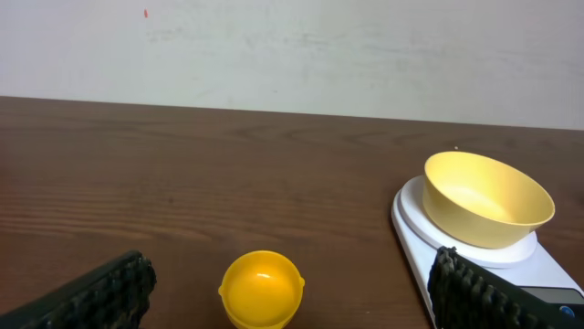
### Which way should I jog the tool to line it up with the small yellow scoop near <260, 289>, left or right? Format: JSON
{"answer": "left"}

### I need the approach-axis distance from the fingertips to the small yellow scoop near <260, 289>. Report lengths in cm. Format: JSON
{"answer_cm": 11.6}

### Is the pale yellow-green bowl near <487, 205> leftwards compared to the claw? Format: JSON
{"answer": false}

### my fingertips and the white scale near <522, 263>: how far apart? Report lengths in cm. Format: JSON
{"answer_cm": 30.1}

